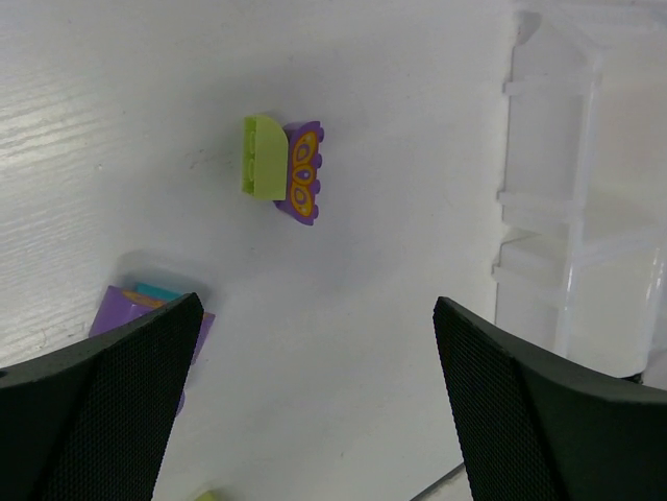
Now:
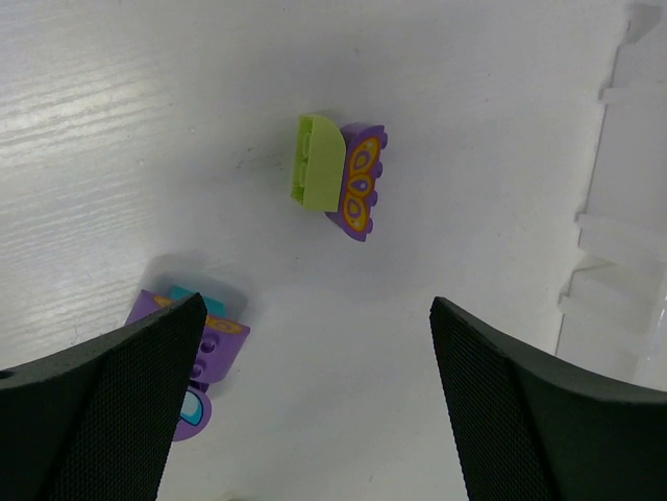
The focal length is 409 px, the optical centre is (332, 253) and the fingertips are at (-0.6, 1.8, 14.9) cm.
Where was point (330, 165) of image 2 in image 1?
[275, 160]
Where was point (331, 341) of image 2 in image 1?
[292, 324]
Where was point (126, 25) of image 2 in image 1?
[77, 42]
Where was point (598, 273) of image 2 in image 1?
[523, 244]
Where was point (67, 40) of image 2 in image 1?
[21, 57]
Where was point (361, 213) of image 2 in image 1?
[306, 200]
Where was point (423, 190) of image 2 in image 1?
[361, 179]
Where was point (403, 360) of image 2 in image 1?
[360, 339]
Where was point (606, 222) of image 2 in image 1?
[523, 198]
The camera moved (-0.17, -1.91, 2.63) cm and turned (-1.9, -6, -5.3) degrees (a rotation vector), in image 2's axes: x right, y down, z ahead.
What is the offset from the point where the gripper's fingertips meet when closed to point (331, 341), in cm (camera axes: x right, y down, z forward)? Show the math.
In image 1: (292, 324)
Lens distortion: small
With the camera's turn undone = (292, 324) rotated by (1.9, 6, 5.3) degrees = (329, 308)
Disparity in y = 308 − 341 = -33 px
Pixels from centre = 308 − 253 = 55 px
Depth = (focal length × move down − pixels from centre × move ahead) / disparity = (409 × (-1.91) − 55 × 2.63) / (-33) = (-781.19 − 144.65) / (-33) = -925.84 / (-33) = 28.1 cm
Right of the camera = (x − centre x) × depth / focal length = (331 − 332) × 28.1 / 409 = -0.1 cm
Down from the camera = (y − centre y) × depth / focal length = (341 − 253) × 28.1 / 409 = 6.0 cm
Offset = (right, down, depth) − fingertips = (-0.1, 6.0, 28.1) − (-0.6, 1.8, 14.9) = (0.5, 4.2, 13.2) cm
Between the fingers? no
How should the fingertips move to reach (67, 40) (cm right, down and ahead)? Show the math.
In image 1: (21, 57)
Lens distortion: small
With the camera's turn undone = (21, 57) rotated by (1.9, 6, 5.3) degrees = (98, 29)
Disparity in x = 98 − 67 = 31 px
Pixels from centre = 98 − 332 = -234 px
Depth = (focal length × move right − pixels from centre × move ahead) / disparity = (409 × (-0.17) − (-234) × 2.63) / 31 = (-69.53 − (-615.42)) / 31 = 545.89 / 31 = 17.6 cm
Right of the camera ≈ -11.6 cm
Down from the camera ≈ -9.3 cm
Offset = (right, down, depth) − fingertips = (-11.6, -9.3, 17.6) − (-0.6, 1.8, 14.9) = (-11.0, -11.1, 2.7) cm
Between the fingers? no
